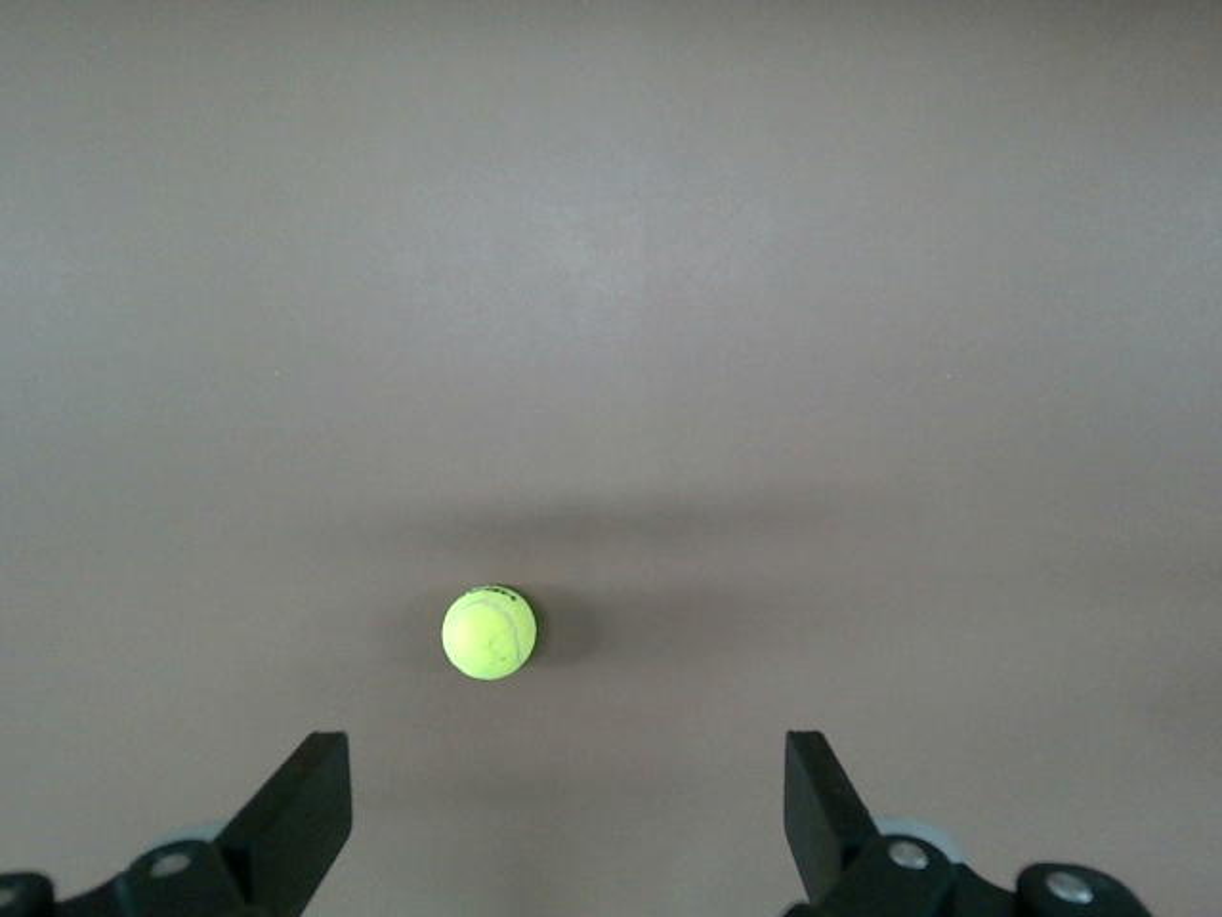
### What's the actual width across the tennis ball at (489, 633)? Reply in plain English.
I'd say 6.6 centimetres.

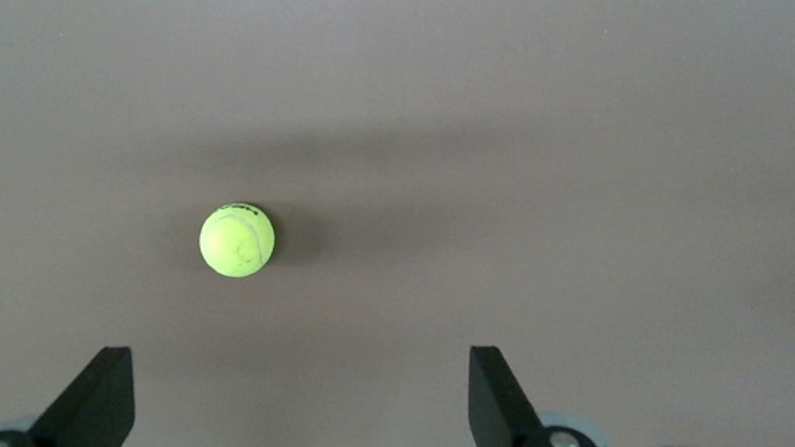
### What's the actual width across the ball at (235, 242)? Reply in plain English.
I'd say 6.6 centimetres.

